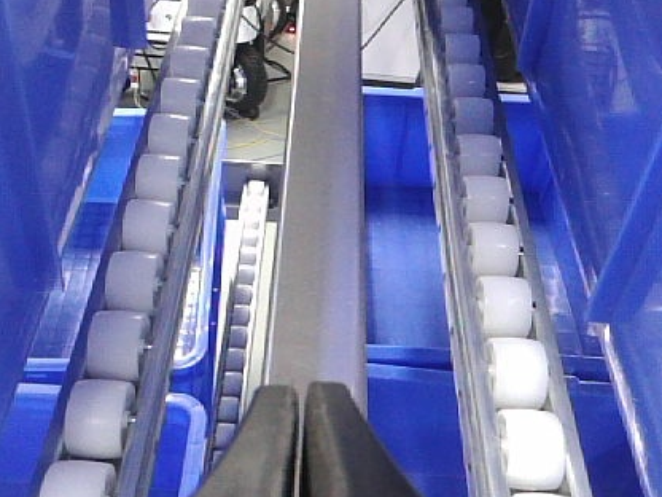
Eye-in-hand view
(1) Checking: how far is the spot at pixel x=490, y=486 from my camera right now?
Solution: approx. 304mm
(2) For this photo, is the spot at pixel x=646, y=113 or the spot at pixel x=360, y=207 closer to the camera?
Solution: the spot at pixel x=646, y=113
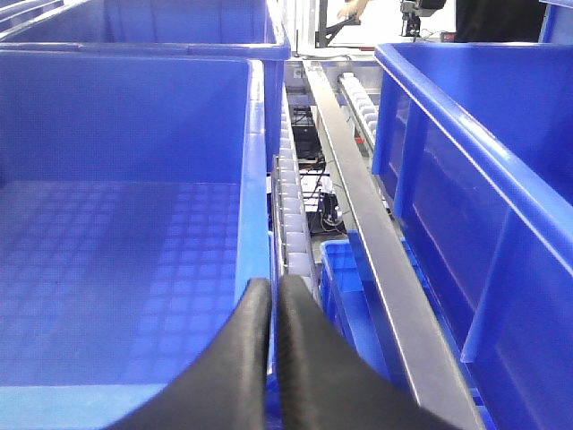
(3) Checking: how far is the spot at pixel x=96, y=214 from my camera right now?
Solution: approx. 499mm
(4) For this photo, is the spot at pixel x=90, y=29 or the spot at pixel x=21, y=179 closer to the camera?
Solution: the spot at pixel x=21, y=179
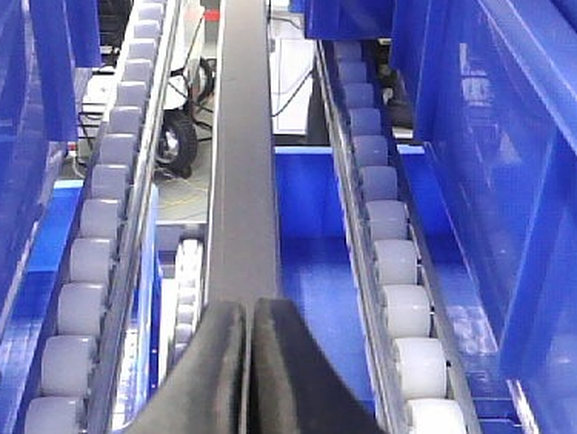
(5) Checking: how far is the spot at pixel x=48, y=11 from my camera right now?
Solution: approx. 421mm
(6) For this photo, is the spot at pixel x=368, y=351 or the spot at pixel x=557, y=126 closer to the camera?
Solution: the spot at pixel x=557, y=126
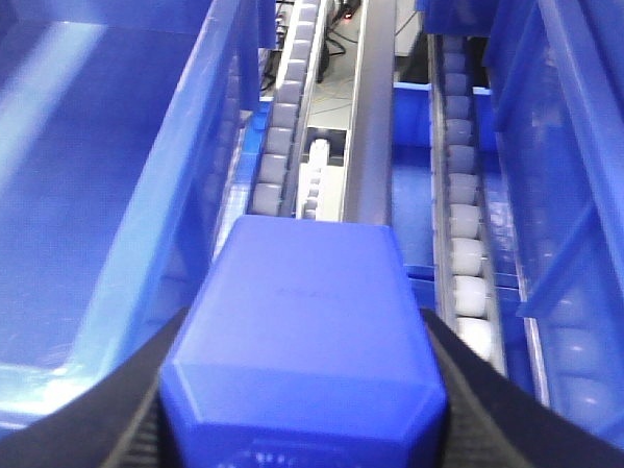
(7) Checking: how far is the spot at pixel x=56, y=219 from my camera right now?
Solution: approx. 424mm
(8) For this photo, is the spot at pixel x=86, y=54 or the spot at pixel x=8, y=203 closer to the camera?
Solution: the spot at pixel x=8, y=203
